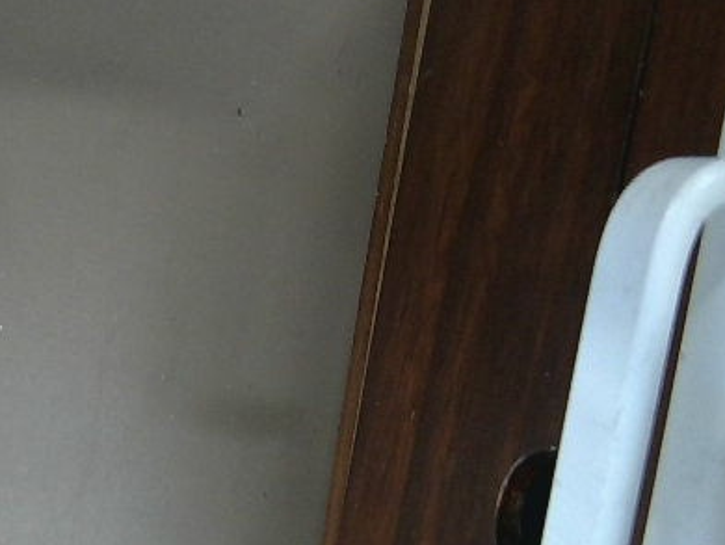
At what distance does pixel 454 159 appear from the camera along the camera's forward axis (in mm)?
257

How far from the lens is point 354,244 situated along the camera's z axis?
11.74 inches

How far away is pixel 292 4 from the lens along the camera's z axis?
0.909 feet

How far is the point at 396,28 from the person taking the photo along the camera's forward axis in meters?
0.295

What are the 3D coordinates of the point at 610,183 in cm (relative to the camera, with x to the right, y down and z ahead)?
(5.7, -2.0, 20.2)

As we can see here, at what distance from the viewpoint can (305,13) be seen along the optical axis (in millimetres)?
280

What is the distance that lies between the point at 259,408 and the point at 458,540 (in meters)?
0.087

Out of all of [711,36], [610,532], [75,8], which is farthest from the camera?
[75,8]

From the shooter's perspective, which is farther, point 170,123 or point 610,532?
point 170,123

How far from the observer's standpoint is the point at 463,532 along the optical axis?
23.2 cm

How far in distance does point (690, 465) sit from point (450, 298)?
97 millimetres

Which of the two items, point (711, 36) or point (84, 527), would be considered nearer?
point (711, 36)

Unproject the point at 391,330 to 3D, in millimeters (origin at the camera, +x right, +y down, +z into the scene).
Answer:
(9, 19, 277)

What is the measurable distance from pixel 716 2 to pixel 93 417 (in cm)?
20.4

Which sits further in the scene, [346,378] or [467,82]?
[346,378]

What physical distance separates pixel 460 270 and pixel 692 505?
0.330 ft

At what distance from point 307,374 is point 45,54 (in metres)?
0.133

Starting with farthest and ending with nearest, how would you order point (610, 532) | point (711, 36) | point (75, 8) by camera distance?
1. point (75, 8)
2. point (711, 36)
3. point (610, 532)

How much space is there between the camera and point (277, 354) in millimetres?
291

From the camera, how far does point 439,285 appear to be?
0.838 ft

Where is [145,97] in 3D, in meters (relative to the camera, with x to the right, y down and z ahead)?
(-0.066, -0.053, 0.260)

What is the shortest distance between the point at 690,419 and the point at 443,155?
0.401ft

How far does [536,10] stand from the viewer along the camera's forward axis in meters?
0.231
